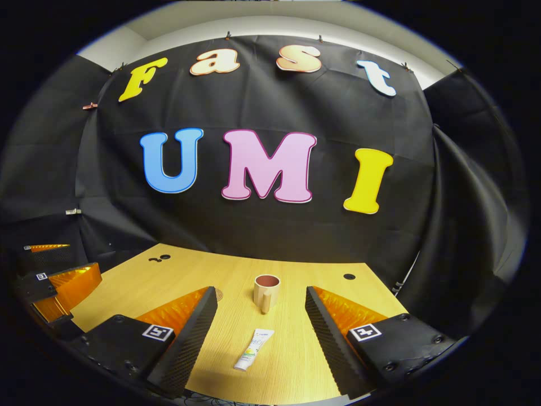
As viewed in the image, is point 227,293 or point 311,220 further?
point 311,220

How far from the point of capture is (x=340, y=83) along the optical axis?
1.909 feet

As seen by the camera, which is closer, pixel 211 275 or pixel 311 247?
pixel 211 275

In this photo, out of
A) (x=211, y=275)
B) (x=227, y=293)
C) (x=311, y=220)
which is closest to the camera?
(x=227, y=293)

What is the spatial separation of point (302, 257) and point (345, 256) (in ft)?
0.682

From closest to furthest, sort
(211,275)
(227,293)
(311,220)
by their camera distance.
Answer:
(227,293) < (211,275) < (311,220)

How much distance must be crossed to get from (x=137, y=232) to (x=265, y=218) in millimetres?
745

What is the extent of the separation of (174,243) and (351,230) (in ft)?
2.950

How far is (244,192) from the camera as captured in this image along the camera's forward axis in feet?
2.339

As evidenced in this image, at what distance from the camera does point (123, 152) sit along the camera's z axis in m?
0.667

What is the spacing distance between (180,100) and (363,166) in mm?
861

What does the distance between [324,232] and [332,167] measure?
1.025 ft

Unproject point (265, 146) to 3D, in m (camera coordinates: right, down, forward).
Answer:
(-0.019, -0.250, 0.671)

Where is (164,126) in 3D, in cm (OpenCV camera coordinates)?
(-46.7, -39.8, 64.1)

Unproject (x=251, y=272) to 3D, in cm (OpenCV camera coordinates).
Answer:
(-7.7, 32.8, 70.4)

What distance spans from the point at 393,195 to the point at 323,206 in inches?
13.47

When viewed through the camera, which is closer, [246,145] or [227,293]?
[227,293]

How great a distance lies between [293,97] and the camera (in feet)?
2.031

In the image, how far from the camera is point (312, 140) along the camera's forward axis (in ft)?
2.156

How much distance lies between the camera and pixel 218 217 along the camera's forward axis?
768 mm

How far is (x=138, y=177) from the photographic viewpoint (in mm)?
714

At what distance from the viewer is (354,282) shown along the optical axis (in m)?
0.609

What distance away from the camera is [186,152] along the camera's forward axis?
67.0 cm
